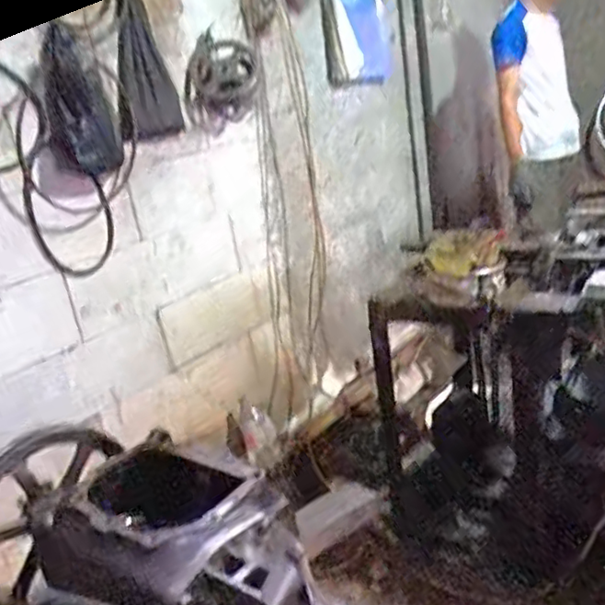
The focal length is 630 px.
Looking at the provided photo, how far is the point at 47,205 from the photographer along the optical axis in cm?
152.4

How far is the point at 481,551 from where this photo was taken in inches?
63.03

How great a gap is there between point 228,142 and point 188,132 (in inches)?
7.81

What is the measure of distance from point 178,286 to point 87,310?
264mm

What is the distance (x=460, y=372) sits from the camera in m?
1.929

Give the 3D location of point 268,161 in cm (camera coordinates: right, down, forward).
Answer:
(-11.0, -44.9, 200.7)

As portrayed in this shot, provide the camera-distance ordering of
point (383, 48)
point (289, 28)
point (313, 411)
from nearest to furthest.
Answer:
point (289, 28)
point (313, 411)
point (383, 48)

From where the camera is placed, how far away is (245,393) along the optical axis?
6.776ft

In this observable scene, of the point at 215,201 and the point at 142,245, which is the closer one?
the point at 142,245

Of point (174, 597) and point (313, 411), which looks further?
point (313, 411)

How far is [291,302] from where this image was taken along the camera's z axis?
2154 millimetres

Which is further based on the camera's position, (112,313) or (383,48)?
(383,48)

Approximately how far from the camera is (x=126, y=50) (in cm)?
146.7

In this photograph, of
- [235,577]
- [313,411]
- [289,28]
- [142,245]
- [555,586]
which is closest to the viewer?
[235,577]

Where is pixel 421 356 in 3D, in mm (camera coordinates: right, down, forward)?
(495, 224, 2621)

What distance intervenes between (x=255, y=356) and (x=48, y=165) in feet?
2.957

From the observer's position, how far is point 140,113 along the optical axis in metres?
1.572

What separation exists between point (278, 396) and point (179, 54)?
1119mm

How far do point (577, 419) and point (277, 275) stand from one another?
102.2 centimetres

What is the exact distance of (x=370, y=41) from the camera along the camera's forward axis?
235.9 cm

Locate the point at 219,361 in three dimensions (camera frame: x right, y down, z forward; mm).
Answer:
(-264, 188, 2003)

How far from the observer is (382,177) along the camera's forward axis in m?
2.633

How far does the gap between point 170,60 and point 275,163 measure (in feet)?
1.965
